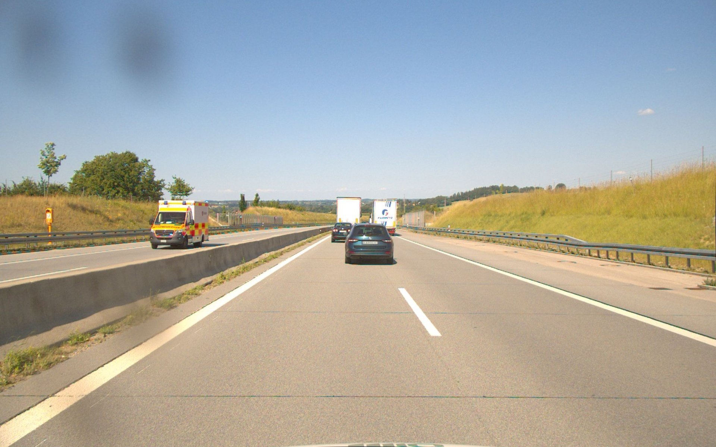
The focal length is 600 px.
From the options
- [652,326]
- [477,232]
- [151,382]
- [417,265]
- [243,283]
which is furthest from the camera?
[477,232]

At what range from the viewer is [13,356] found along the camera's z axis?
6.19 metres

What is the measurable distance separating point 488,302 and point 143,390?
775 cm

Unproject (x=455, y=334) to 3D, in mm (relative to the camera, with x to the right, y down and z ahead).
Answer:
(1256, 1495, 8214)

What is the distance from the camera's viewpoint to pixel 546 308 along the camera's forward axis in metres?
10.9

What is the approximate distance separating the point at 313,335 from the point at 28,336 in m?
3.39

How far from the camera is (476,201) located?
78.2 m

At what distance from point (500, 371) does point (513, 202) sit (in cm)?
5463

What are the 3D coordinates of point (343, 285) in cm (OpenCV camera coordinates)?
(-49, 152, 1458)

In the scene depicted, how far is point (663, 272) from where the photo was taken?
64.3 feet

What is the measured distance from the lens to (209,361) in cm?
655

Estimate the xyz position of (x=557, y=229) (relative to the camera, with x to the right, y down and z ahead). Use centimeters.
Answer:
(1292, 59, 4017)

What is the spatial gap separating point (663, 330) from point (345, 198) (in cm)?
5547

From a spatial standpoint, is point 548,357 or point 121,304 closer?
point 548,357

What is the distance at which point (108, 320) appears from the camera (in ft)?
28.3

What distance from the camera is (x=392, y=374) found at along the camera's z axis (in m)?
5.96

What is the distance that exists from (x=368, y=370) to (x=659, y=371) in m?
3.07

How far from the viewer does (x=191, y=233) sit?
121 ft

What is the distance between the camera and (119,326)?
839 cm

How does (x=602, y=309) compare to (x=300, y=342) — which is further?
(x=602, y=309)

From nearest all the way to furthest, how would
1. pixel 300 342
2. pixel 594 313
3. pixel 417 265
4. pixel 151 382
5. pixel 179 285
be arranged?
1. pixel 151 382
2. pixel 300 342
3. pixel 594 313
4. pixel 179 285
5. pixel 417 265

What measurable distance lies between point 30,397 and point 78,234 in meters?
37.1
